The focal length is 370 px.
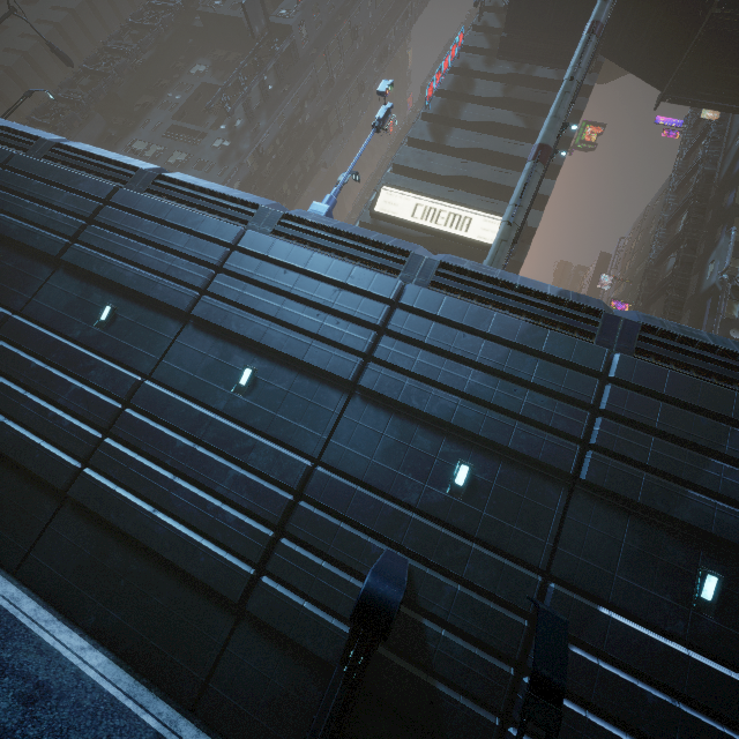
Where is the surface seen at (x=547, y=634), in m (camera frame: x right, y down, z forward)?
(2.07, 3.07, 4.28)

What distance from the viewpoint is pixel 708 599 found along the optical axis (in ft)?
25.7

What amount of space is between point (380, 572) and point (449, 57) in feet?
126

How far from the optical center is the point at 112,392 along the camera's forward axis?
36.2 ft

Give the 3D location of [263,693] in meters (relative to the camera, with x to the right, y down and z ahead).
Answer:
(-2.33, 7.14, 8.14)

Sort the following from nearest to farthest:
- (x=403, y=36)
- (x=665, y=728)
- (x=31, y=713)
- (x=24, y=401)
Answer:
(x=31, y=713) < (x=665, y=728) < (x=24, y=401) < (x=403, y=36)

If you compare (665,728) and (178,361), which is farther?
(178,361)

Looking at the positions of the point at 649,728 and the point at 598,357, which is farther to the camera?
the point at 598,357

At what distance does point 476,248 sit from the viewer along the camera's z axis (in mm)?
25172

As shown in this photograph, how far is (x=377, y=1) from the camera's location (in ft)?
149

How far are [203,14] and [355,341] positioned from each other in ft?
164

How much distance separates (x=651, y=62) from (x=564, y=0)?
24.6ft

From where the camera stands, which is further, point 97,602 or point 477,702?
point 97,602

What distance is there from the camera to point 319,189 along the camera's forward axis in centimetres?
7762

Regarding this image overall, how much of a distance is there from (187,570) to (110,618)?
2.22 meters

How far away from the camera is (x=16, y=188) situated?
48.8ft

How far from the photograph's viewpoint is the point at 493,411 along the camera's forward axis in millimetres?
9617

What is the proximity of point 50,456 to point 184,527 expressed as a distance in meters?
4.72

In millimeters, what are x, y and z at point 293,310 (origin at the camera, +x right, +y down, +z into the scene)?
(-2324, -1827, 11352)

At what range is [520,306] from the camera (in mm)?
11023

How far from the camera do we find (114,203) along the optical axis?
14.0m

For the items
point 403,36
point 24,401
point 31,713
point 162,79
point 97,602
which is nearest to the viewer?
point 31,713

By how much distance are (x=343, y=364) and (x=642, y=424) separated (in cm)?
773
